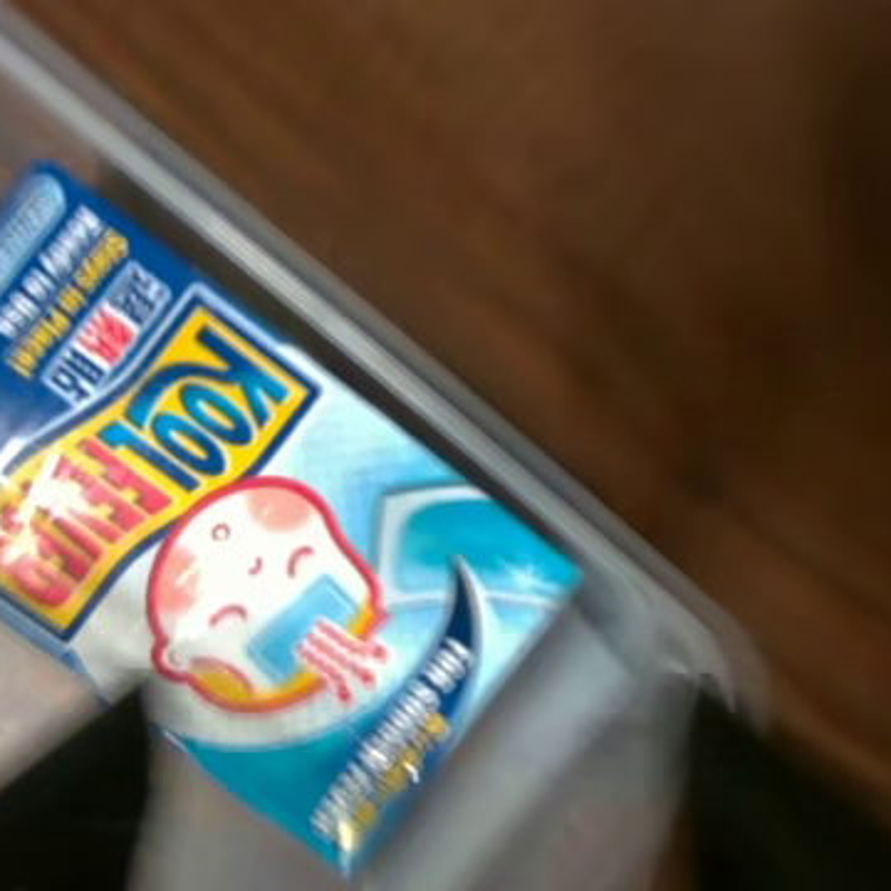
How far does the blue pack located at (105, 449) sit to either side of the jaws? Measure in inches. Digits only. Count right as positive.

-3.1

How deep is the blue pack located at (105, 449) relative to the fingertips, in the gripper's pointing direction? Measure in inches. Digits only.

4.3

